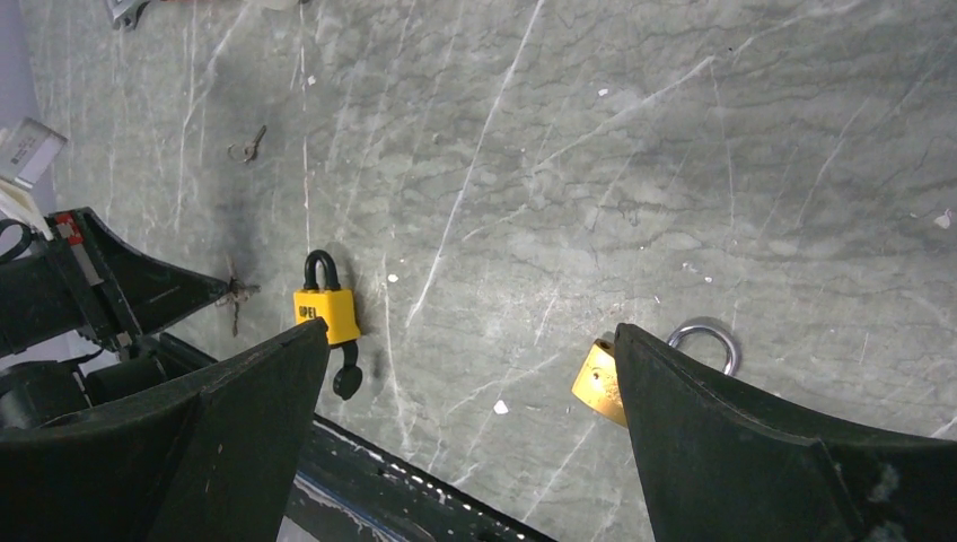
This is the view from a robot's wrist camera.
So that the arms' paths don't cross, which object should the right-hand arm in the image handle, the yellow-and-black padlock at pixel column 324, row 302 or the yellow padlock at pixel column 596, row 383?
the yellow padlock
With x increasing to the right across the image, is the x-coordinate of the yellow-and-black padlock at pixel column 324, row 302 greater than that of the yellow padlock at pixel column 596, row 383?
no
